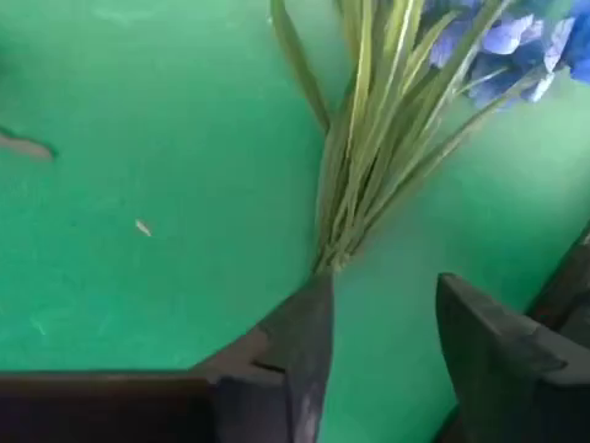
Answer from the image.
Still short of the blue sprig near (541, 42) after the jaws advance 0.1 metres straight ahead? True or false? false
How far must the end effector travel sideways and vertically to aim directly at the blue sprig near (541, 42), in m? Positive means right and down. +0.062, -0.068
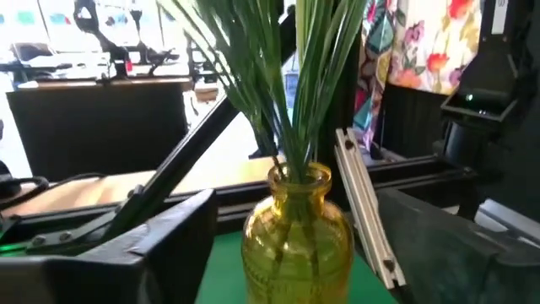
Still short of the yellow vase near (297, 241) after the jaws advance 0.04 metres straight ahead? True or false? false
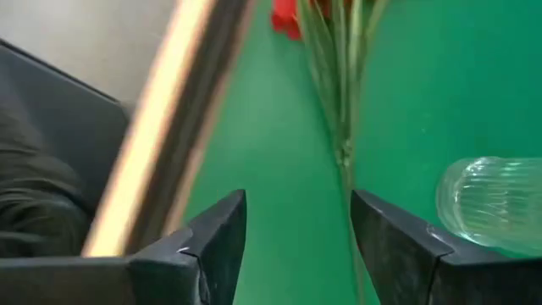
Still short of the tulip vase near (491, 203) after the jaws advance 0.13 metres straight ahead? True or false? false
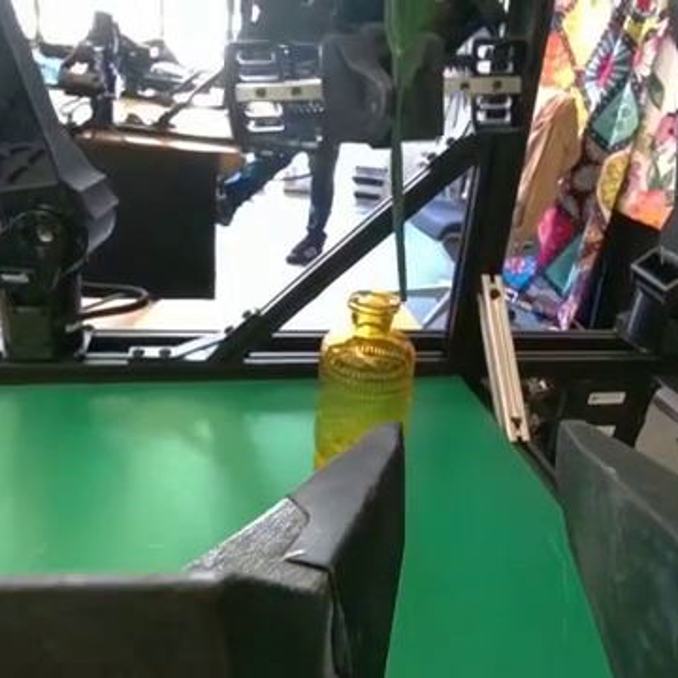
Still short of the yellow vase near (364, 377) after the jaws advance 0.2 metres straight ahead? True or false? true
